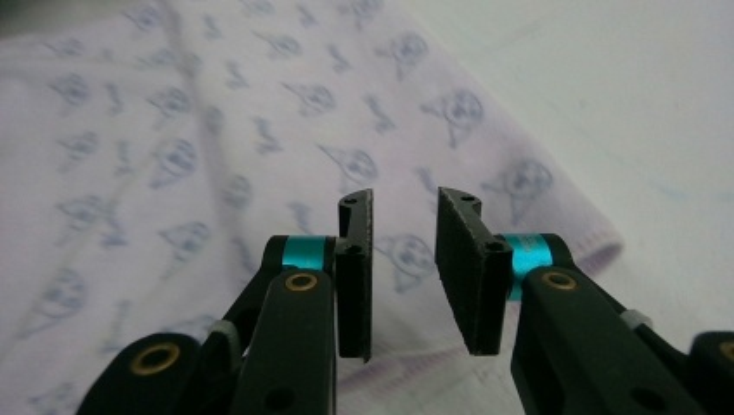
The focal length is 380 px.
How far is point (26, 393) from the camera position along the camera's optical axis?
16.2 cm

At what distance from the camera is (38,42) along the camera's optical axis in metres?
0.304

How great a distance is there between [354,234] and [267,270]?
2.0 cm

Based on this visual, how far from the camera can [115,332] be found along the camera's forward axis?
16.8 centimetres

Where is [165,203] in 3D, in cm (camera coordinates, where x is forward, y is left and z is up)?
(19.9, 10.7, 0.2)

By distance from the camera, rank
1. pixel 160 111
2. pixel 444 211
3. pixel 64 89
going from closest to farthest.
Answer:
pixel 444 211
pixel 160 111
pixel 64 89

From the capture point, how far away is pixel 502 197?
6.64 inches

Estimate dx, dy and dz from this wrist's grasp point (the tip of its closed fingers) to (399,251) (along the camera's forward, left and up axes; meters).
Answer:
(0.052, -0.005, -0.013)

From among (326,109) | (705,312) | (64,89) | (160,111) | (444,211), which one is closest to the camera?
(444,211)

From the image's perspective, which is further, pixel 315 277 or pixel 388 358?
pixel 388 358

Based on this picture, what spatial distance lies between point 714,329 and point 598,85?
0.392ft

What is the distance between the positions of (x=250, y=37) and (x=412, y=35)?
0.368ft

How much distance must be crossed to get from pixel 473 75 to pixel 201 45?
0.188 metres

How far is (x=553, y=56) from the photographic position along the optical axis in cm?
20.2

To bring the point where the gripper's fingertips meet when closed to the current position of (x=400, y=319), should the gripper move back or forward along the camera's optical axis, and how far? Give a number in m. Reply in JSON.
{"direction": "forward", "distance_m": 0.039}

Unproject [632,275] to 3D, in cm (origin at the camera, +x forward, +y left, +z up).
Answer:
(14.6, -10.4, -2.7)

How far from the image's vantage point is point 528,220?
16.1 cm

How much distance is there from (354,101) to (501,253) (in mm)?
154

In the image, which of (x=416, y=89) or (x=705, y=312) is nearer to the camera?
(x=705, y=312)

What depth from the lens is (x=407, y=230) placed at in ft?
0.552

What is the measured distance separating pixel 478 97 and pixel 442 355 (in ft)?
0.424

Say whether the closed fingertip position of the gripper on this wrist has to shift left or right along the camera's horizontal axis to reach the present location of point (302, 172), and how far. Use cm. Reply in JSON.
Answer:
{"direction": "left", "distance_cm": 4.2}

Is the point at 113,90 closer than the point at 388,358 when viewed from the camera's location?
No

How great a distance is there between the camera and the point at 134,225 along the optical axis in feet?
0.642

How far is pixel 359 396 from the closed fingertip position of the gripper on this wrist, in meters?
0.072

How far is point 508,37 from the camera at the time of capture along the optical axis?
0.700 ft

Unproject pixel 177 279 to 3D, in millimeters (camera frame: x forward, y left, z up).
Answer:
(176, 89, -34)
